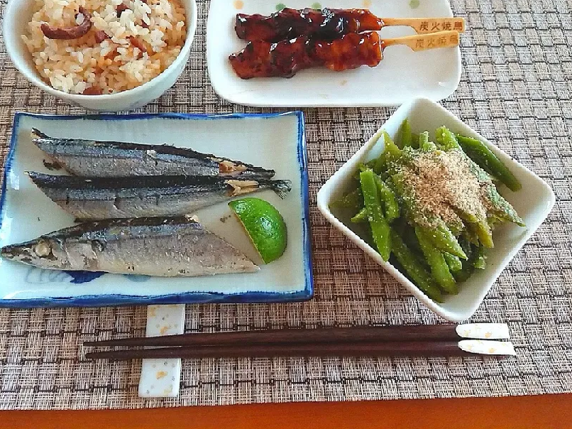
Query: how wide would u say the grilled chicken skewer near 329,25 is
Result: Best guess: 19 mm.
Query: Sanity check: how long is the grilled chicken skewer near 329,25 really?
Result: Somewhere around 154 mm.
Query: how far apart the white rectangular plate near 154,128 and the square white bowl near 502,235
Result: Looks like 214 mm.
Query: how far away is the square white bowl near 502,235 from the camera in this shot
Result: The camera is 361 mm from the square white bowl near 502,235.
